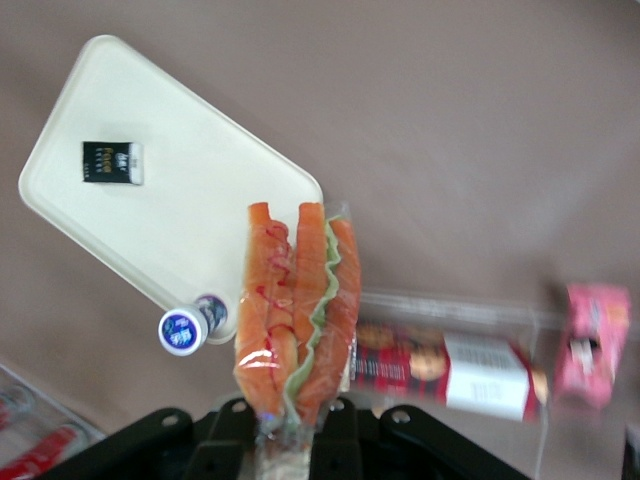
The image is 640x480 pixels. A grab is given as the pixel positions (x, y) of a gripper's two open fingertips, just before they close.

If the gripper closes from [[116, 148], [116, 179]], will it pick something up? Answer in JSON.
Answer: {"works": false, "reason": "too_narrow"}

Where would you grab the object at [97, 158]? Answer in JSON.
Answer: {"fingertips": [[116, 136], [116, 191]]}

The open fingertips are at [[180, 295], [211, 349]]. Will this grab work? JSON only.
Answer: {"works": true}

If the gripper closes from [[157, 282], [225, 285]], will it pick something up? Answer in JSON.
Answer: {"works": false, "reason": "misses"}

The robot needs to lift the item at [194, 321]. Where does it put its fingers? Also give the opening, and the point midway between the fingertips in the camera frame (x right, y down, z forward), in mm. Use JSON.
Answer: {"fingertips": [[175, 298], [209, 349]], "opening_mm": 76, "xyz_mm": [-164, 104, 477]}

